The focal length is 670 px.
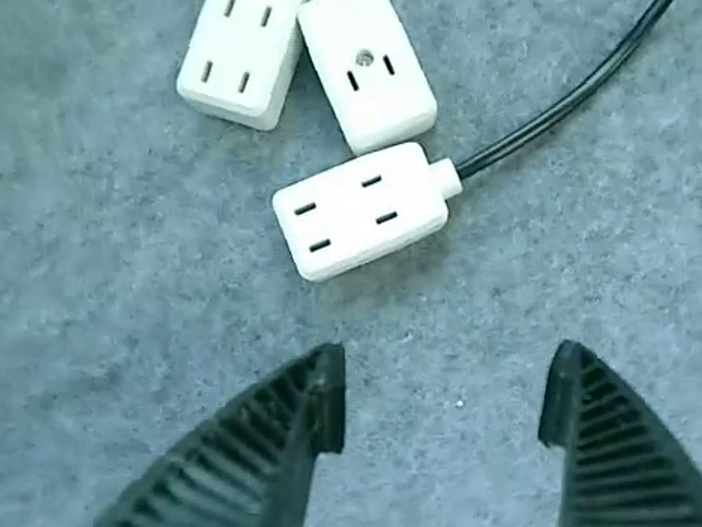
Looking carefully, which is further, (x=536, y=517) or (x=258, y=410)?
(x=536, y=517)

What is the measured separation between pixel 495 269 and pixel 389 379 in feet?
0.164

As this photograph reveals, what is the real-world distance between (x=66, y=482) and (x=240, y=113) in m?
0.135

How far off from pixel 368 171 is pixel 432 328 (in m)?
0.055

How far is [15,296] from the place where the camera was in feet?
0.783

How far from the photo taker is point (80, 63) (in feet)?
0.786

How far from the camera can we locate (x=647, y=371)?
21.1 centimetres

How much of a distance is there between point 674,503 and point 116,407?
7.46 inches

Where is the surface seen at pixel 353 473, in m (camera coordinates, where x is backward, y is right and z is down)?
(-0.222, 0.001, 0.068)

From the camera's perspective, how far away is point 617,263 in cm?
21.4

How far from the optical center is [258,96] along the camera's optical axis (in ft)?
0.699

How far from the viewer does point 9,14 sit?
243 millimetres

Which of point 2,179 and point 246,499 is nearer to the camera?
point 246,499

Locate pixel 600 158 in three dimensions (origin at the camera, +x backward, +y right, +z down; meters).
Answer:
(-0.216, 0.082, -0.034)

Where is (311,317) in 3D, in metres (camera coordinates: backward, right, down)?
(-0.226, -0.013, 0.018)

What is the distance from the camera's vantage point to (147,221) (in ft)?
0.768

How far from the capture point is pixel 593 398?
4.37 inches

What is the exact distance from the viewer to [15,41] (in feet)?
0.795

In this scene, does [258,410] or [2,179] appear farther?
[2,179]

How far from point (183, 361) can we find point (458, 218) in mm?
103

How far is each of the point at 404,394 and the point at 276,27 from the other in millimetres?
124
